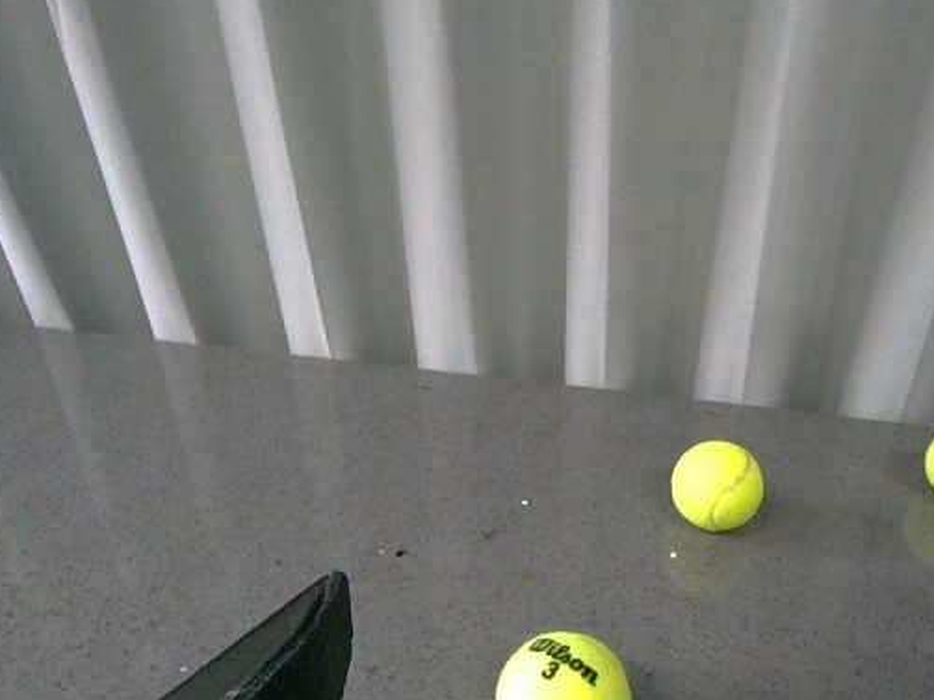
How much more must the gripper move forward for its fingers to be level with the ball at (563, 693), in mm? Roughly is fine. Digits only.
167

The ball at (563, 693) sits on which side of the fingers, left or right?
left

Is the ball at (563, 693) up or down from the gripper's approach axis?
down

